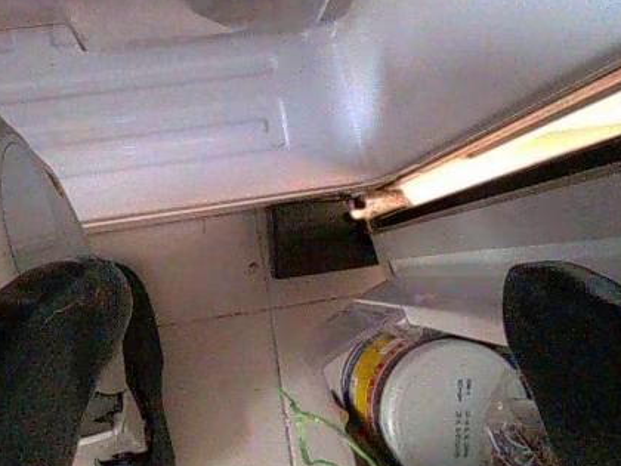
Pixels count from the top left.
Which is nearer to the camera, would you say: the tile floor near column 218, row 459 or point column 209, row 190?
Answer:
Point column 209, row 190
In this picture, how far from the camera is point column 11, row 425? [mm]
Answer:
Approximately 64 mm
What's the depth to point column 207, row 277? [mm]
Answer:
Approximately 589 mm
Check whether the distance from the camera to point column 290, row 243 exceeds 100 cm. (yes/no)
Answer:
No
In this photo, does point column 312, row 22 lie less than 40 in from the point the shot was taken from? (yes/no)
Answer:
Yes
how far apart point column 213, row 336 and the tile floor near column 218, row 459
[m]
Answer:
Approximately 0.121 m
